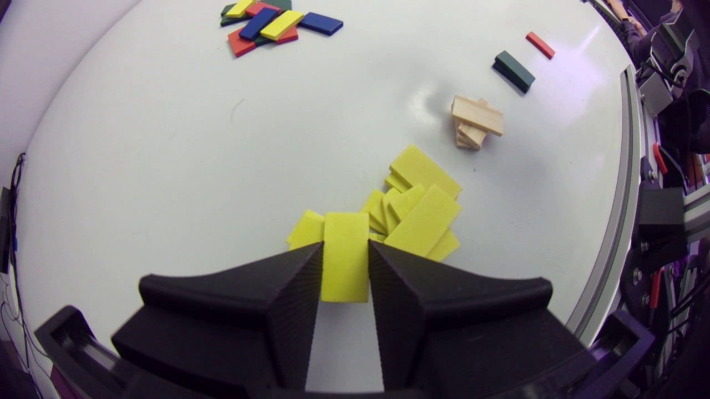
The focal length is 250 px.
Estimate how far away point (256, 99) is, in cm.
18.4
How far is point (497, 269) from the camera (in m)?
0.14
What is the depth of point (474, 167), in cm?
15.9
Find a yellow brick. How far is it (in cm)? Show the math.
Position in the image: (345, 255)
Endpoints: (344, 302), (346, 212)
Span in pixels = √((346 - 344)² + (302 - 212)²) = 90 px
True span ≈ 4.8 cm
Distance = focal length × true span / span in pixels = 250 × 4.8 / 90 = 13.3 cm
